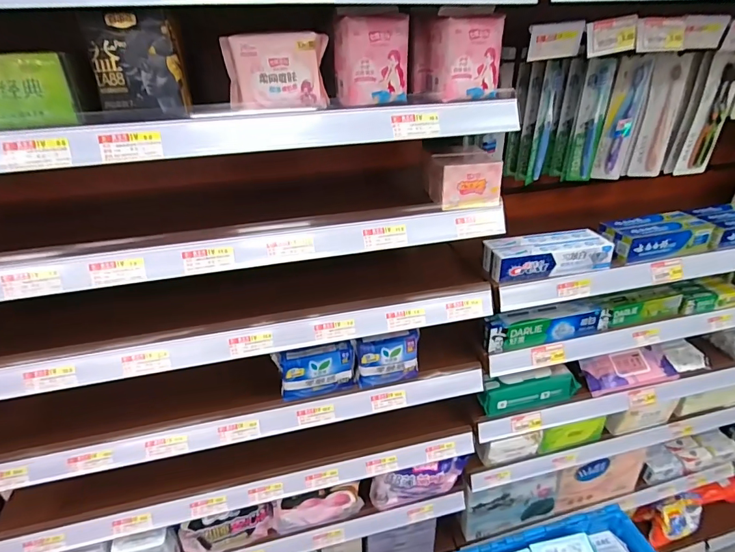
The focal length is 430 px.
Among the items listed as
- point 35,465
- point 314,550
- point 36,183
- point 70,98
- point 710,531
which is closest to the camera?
point 70,98

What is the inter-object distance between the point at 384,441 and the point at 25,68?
0.988 m

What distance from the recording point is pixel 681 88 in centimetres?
78.3

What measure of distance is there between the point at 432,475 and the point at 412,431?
0.632 feet

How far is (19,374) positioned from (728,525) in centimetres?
212.1

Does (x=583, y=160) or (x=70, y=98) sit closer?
(x=70, y=98)

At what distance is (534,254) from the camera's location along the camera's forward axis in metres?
0.746

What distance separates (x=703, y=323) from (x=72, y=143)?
1.147m

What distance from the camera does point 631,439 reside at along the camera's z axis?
110.5 centimetres

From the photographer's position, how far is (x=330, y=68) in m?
0.572

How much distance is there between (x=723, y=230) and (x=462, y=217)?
561mm

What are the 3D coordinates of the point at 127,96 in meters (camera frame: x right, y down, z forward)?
(-0.265, -0.199, 0.476)

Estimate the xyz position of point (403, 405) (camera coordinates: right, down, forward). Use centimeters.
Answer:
(6.6, 23.6, 78.8)

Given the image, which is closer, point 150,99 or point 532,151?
point 150,99

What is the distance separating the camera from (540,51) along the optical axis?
1.935 feet

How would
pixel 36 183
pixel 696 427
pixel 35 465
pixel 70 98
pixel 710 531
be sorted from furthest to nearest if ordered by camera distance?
pixel 710 531 > pixel 696 427 > pixel 36 183 > pixel 35 465 > pixel 70 98

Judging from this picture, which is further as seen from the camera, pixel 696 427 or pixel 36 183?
pixel 696 427

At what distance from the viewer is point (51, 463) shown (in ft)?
2.207

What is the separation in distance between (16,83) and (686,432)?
1.495 meters

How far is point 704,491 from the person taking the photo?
1.538 meters

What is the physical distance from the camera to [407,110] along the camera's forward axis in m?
0.550

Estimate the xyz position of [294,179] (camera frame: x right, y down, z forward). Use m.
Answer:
(-0.141, -0.187, 0.836)

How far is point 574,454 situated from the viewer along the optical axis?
3.445 ft
